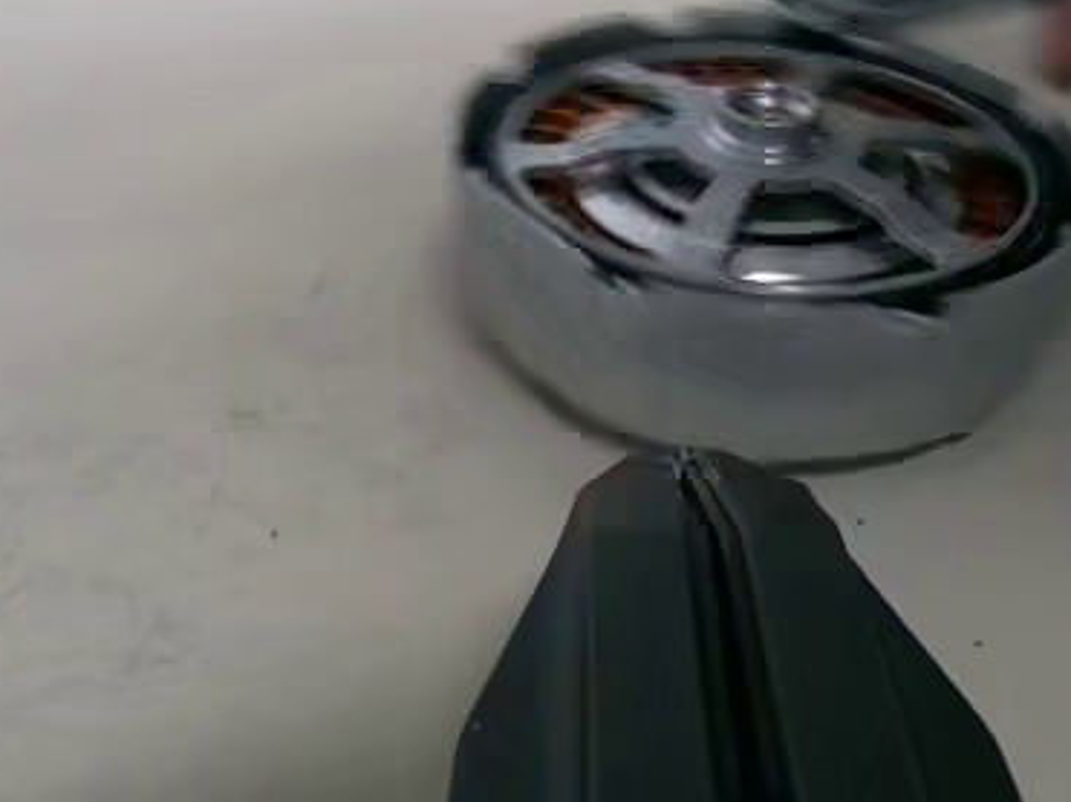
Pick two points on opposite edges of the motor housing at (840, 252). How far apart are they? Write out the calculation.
Real span ≈ 8.8 cm
Opposite edges: (459, 178), (1062, 296)
Apparent span = √((1062 − 459)² + (296 − 178)²) = 614 px
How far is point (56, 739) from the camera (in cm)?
12.0
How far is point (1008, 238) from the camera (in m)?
0.15
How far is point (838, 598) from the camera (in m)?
0.07
